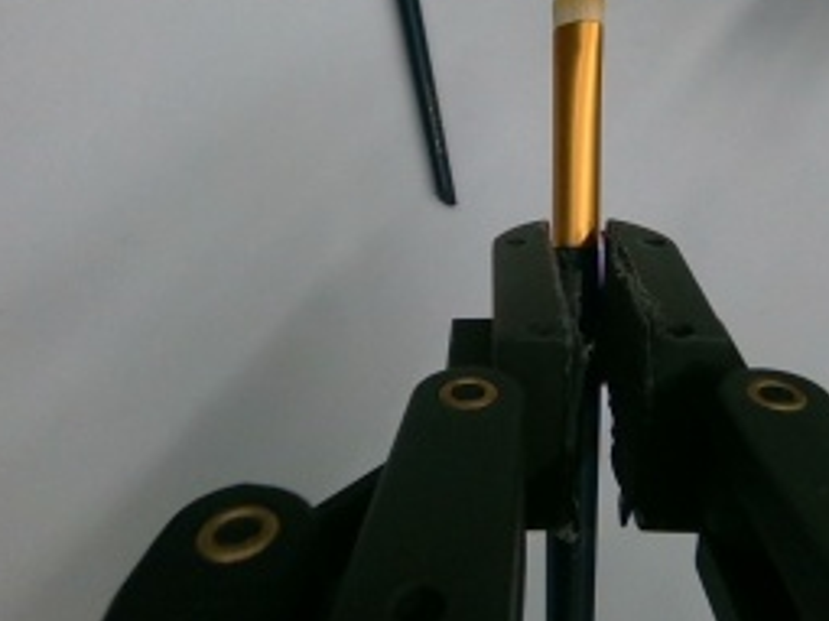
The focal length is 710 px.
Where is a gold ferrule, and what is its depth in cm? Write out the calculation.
Position in the image: (577, 34)
Opposite edges: (577, 24), (577, 245)
Span in pixels = 245 - 24 = 221 px
Actual span ≈ 2.8 cm
Distance = focal length × actual span / span in pixels = 710 × 2.8 / 221 = 9.0 cm
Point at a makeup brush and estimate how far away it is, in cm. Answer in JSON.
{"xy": [437, 173], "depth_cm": 20.8}
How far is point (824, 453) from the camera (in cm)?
6.2
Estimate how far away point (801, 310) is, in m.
0.220
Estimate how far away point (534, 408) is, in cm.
7.7
